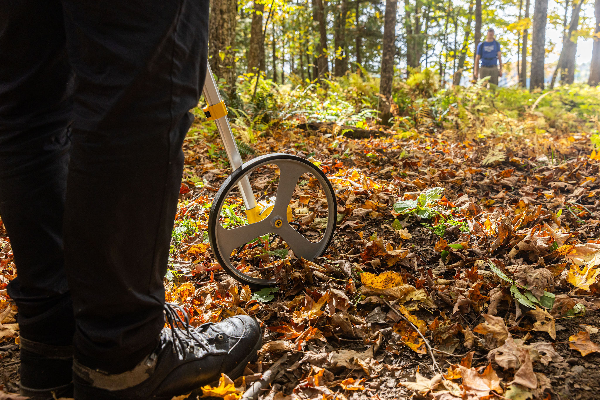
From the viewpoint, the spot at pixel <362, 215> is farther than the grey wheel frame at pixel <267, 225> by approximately 30.3 centimetres.
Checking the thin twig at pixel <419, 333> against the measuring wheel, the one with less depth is the thin twig.
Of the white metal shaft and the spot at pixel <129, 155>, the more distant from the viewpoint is the white metal shaft.
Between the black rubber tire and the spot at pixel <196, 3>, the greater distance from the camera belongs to the black rubber tire.
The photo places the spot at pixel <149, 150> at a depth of 52.6 centimetres.
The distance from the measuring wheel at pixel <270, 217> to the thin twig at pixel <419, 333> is 40.2 centimetres.
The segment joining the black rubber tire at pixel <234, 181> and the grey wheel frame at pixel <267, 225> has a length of 13.3 centimetres.
